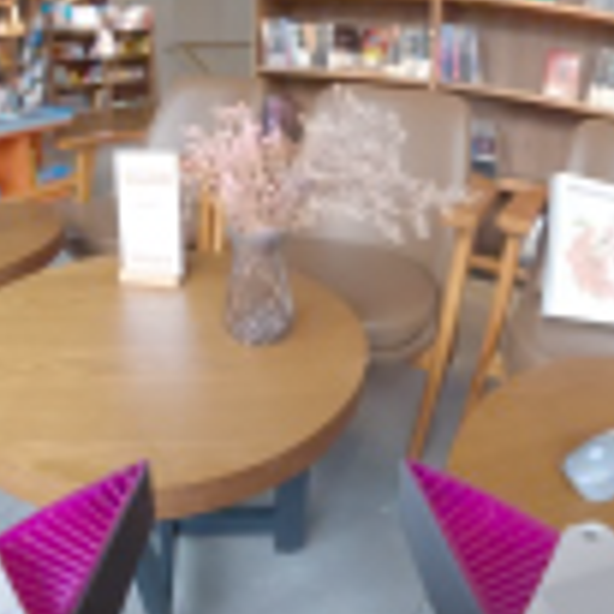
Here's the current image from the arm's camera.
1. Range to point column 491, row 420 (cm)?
55.7 centimetres
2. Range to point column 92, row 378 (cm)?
58.6 centimetres
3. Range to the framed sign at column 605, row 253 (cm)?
96.5 centimetres
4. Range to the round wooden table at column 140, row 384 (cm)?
58.3 centimetres
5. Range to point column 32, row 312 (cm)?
71.5 centimetres
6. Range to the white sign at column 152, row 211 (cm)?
78.9 centimetres
